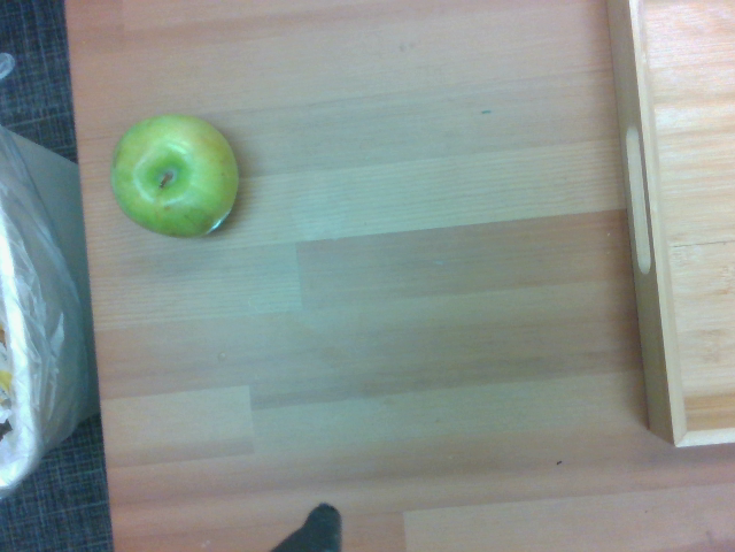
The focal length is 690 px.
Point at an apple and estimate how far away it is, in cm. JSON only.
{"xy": [175, 166], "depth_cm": 39.4}
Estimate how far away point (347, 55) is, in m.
0.439
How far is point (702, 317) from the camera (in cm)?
41.6
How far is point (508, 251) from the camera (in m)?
0.433
